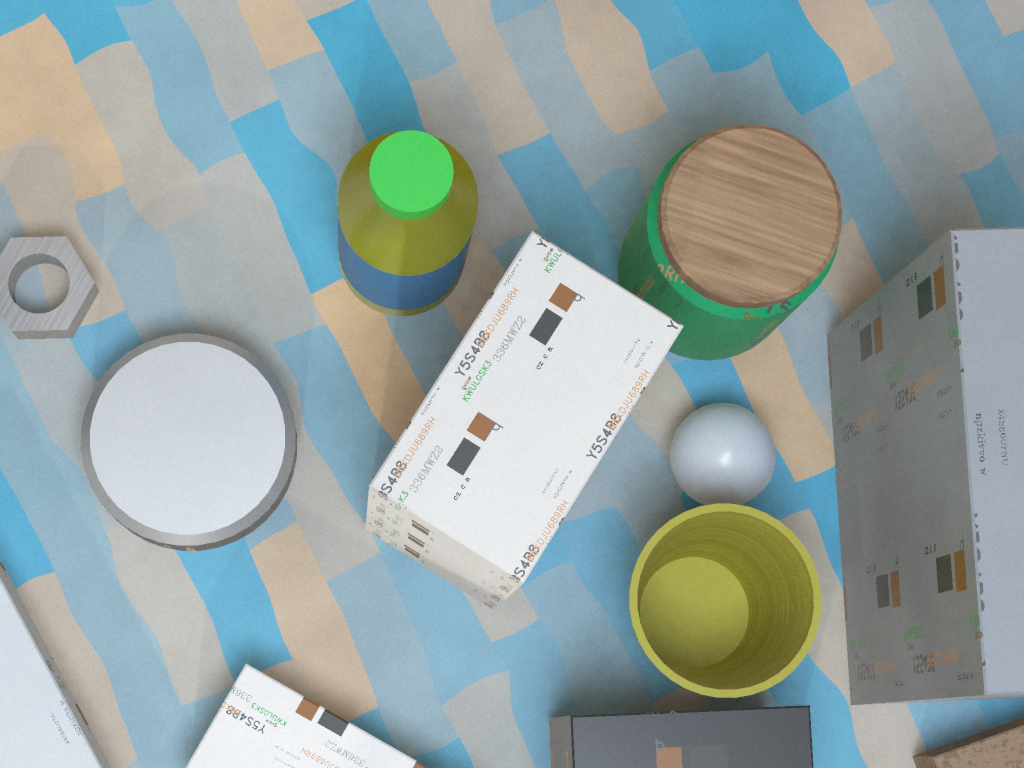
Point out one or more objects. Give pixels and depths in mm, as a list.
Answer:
- ball (722, 455): 960 mm
- can (189, 442): 954 mm

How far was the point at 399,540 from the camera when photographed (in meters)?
0.945

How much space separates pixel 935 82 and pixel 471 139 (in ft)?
0.659

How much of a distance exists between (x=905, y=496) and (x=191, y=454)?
0.280 metres

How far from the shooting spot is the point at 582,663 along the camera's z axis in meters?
0.987

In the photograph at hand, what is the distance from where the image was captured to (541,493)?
0.824m

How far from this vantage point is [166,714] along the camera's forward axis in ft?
3.191

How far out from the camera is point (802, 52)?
1.032 metres

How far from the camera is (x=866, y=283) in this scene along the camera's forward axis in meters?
1.019

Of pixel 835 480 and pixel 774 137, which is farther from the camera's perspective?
pixel 835 480

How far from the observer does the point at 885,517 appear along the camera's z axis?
916mm

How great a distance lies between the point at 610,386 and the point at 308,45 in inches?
10.39

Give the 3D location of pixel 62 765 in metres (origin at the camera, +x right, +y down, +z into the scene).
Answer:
(-0.173, 0.147, 0.929)

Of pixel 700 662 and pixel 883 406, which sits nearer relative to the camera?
pixel 883 406

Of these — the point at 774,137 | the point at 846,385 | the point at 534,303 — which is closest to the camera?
the point at 534,303

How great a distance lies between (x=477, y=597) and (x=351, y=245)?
0.159m

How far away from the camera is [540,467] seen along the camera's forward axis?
82.5 centimetres

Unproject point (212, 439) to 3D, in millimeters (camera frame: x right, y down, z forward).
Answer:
(-119, 22, 955)
